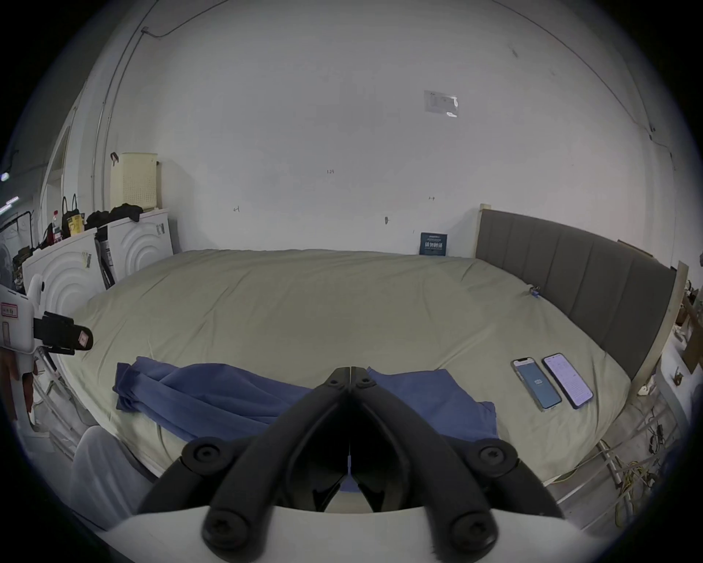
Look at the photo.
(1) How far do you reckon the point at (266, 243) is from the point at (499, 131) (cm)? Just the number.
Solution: 177.3
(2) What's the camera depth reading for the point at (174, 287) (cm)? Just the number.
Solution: 64.4
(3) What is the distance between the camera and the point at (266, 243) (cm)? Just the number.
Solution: 129.2
